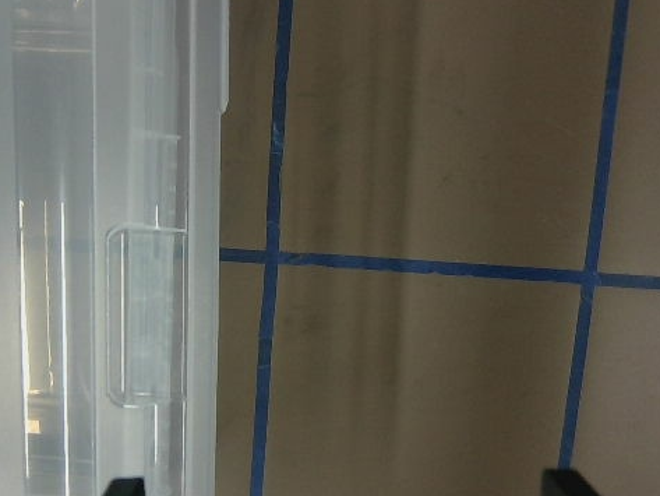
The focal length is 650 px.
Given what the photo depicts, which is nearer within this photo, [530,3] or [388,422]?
[530,3]

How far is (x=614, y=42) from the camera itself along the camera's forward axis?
0.474 metres

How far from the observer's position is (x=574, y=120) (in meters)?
0.480

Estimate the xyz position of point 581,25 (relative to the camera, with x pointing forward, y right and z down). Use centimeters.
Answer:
(47.1, 17.7, -15.7)

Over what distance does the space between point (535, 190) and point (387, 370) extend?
0.566 ft

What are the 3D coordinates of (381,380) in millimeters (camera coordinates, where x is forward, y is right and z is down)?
(498, 39, 101)

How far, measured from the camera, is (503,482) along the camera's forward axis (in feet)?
1.681

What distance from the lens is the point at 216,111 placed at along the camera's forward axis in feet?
1.033

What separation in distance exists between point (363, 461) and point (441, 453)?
6.1 cm

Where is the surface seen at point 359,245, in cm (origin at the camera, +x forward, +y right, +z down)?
(48.4, 2.2, -0.2)

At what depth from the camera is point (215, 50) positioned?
308 millimetres

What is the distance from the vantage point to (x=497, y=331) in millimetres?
497

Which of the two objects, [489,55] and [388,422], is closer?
[489,55]

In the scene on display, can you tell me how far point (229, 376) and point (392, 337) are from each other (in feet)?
0.419

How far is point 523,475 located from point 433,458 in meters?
0.072

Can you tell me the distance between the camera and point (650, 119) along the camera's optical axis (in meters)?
0.482

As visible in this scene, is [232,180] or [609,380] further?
[609,380]

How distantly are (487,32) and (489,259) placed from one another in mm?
162

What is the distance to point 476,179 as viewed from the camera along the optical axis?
0.482 meters

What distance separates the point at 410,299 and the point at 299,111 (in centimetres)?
16.2

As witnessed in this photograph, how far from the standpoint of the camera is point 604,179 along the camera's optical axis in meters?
0.486
